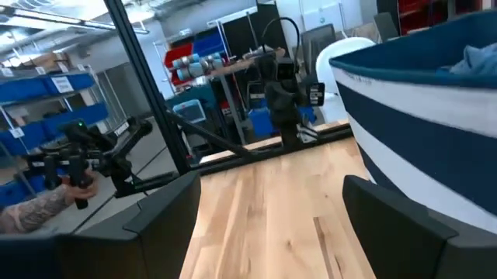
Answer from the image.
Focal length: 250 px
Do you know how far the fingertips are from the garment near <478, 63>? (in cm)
35.9 centimetres.
